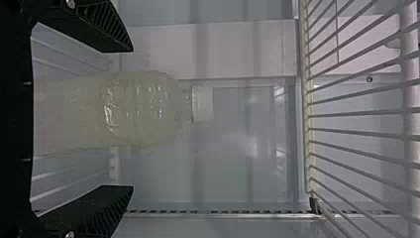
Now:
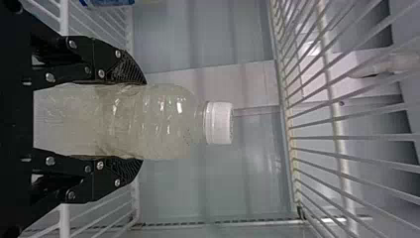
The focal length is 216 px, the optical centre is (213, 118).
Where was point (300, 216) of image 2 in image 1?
[314, 209]
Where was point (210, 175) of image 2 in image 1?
[207, 155]
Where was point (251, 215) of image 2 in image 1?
[251, 204]
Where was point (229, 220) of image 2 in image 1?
[227, 210]
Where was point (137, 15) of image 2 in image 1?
out of view
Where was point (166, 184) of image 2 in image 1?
[154, 164]
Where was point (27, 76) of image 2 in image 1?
on the gripper
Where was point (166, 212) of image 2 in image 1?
[152, 196]
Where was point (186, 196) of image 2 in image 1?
[177, 179]
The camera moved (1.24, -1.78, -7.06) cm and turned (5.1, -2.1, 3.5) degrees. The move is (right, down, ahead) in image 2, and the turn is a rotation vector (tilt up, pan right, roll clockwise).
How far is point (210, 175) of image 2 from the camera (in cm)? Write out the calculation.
In image 1: (207, 155)
Lens distortion: small
Without the rotation = (207, 155) rotated by (-5.1, 2.1, -3.5) degrees = (218, 175)
Shift in x = 218 − 210 = 8 px, too small to triangulate
Estimated depth ≈ 38.8 cm
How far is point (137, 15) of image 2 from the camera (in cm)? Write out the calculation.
In image 1: out of view, so can't triangulate
Estimated depth ≈ 43.5 cm
